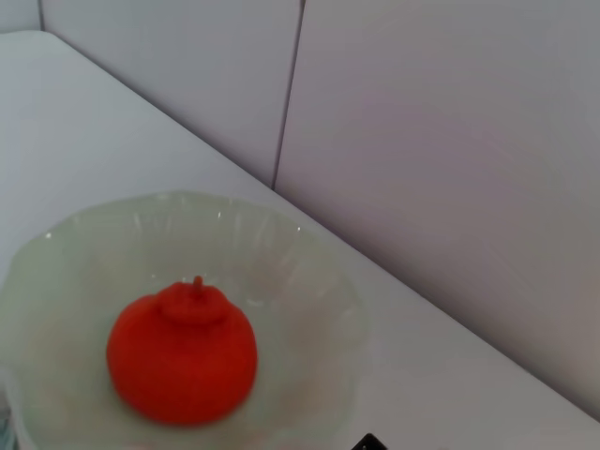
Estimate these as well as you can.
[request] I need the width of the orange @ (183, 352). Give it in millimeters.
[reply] 82 millimeters
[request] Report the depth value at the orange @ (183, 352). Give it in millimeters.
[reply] 311 millimeters
